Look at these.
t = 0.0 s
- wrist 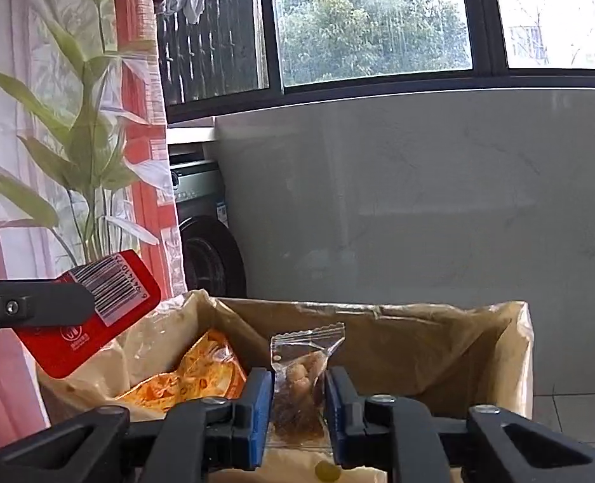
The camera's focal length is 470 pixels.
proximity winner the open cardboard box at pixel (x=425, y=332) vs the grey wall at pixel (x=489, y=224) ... The open cardboard box.
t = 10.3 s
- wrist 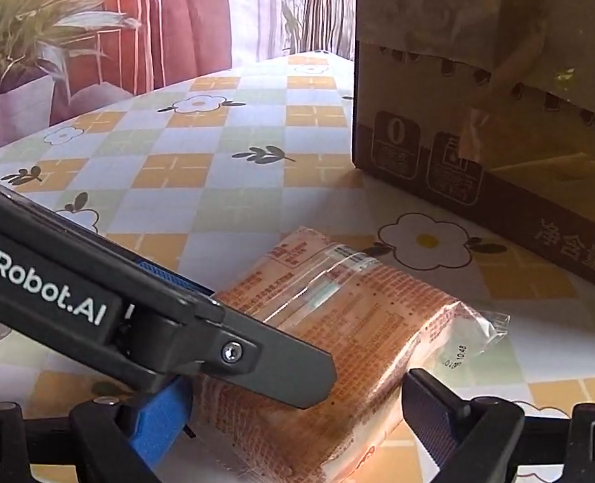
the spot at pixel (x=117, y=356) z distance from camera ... 3.6 inches.
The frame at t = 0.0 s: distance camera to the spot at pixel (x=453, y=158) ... 52.7 inches.
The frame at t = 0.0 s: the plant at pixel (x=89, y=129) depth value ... 27.9 inches.
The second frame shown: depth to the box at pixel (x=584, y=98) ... 7.5 inches.
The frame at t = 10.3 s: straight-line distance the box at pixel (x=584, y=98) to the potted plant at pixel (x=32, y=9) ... 19.5 inches.
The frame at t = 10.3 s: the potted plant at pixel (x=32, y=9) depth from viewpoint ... 15.6 inches.
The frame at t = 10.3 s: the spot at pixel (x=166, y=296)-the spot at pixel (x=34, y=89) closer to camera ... The spot at pixel (x=166, y=296).
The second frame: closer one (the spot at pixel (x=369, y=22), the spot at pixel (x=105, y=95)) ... The spot at pixel (x=369, y=22).
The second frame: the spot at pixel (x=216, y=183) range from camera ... 12.9 inches.
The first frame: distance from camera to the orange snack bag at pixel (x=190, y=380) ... 14.7 inches.
